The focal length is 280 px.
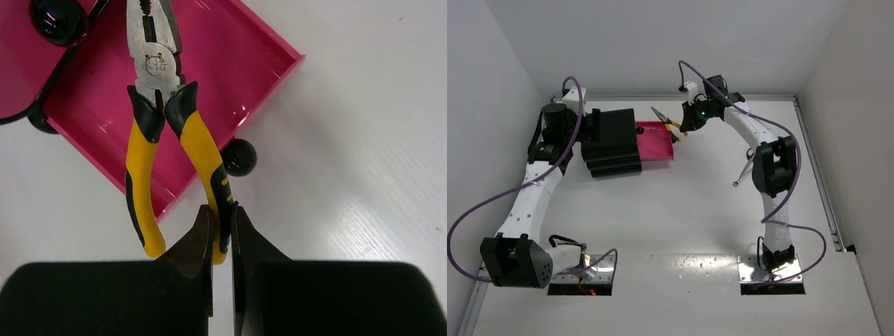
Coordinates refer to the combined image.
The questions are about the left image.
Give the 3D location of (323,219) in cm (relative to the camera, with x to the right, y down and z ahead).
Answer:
(9.2, 4.6, 26.5)

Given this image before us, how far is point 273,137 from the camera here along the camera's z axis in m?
0.28

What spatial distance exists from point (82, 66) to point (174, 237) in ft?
0.65

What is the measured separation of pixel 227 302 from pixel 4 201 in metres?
0.36

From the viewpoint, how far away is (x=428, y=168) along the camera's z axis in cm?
23.8

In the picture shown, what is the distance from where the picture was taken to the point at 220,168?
0.13 metres

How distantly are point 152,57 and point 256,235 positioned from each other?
0.09m

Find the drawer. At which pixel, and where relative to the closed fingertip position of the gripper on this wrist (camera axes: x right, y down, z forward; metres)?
[216,63], offset (-0.007, -0.115, 0.089)

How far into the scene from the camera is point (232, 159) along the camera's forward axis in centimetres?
21.3

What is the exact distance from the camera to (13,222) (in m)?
0.39

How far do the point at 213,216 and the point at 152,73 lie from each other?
0.228ft

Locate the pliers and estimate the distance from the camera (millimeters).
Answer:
[146,120], 123 millimeters

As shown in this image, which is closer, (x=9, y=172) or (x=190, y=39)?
(x=190, y=39)

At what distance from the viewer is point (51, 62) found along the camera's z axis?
19.6 cm

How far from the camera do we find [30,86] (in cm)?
19.9

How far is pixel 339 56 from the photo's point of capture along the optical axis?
0.26 metres

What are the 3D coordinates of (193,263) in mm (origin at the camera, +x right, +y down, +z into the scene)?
(-10, 25, 74)

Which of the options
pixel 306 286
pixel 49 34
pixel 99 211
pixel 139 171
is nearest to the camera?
pixel 306 286

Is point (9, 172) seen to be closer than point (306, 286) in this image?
No
